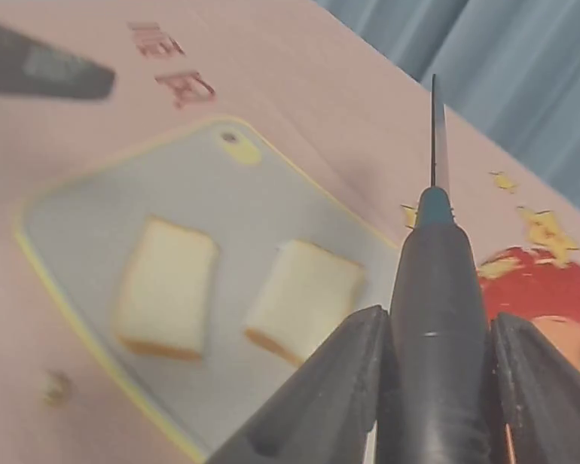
Prompt: depth of pixel (202, 114)
Roughly is fine.
Response: 13 inches

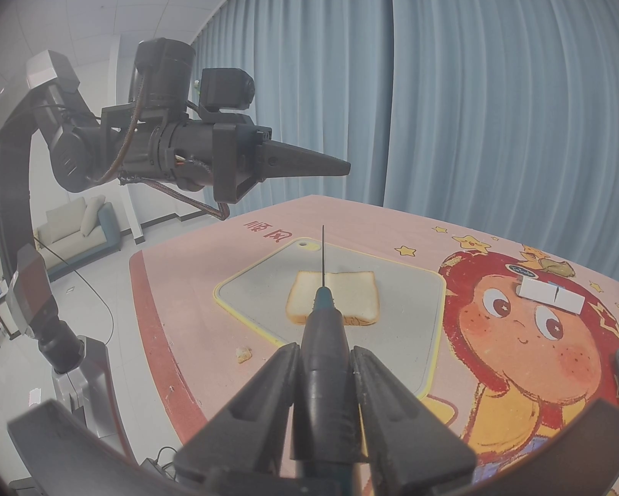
Prompt: depth of pixel (389, 120)
Roughly is fine.
Response: 33 inches

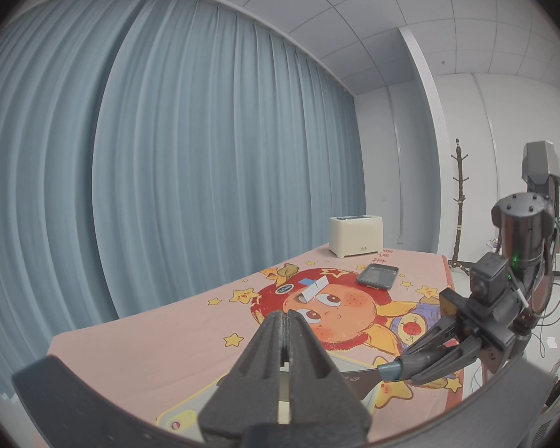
Prompt: depth of pixel (347, 224)
Roughly is fine.
Response: 26 inches

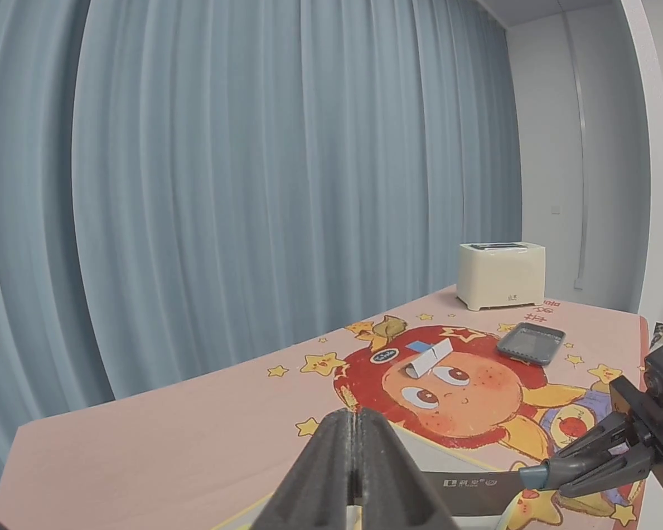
Prompt: depth of pixel (506, 198)
Roughly is fine.
Response: 88 inches

